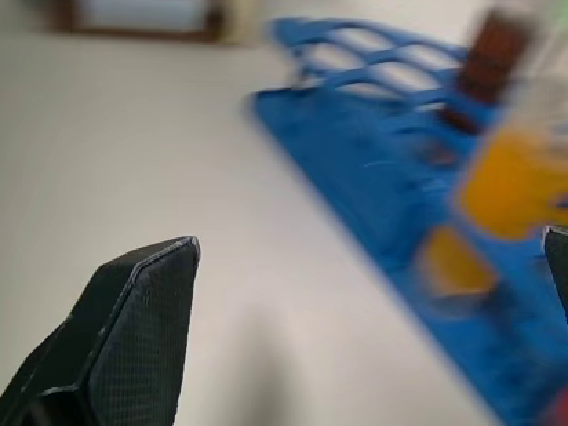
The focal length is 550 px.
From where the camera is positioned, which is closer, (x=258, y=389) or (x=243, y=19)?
(x=258, y=389)

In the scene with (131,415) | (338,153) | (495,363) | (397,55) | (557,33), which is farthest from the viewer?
(397,55)

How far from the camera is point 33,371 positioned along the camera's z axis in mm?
63

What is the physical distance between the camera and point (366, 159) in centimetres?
20.3

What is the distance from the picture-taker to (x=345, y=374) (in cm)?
17.0

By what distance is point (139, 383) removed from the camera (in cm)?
7.3

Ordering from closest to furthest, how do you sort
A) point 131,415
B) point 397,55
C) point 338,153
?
point 131,415
point 338,153
point 397,55

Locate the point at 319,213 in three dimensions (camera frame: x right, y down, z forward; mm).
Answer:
(15, 0, 226)

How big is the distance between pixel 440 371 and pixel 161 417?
125 mm

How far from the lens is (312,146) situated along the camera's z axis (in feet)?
0.754

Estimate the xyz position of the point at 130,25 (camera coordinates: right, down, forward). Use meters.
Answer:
(-0.076, -0.093, 0.282)

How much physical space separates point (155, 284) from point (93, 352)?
2.0cm

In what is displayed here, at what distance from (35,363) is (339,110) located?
16.6 cm

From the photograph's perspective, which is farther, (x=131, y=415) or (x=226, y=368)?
(x=226, y=368)

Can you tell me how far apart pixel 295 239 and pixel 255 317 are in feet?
0.142

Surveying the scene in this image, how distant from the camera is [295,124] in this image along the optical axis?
0.239 meters

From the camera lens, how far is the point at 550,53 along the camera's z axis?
0.457 ft

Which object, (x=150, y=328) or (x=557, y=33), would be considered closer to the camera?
(x=150, y=328)

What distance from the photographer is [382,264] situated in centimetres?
20.3

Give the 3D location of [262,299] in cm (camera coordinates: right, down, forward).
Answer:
(-0.7, 2.9, 18.4)

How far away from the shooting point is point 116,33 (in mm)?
286

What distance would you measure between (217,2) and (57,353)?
0.868 feet

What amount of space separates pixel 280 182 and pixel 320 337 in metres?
0.079
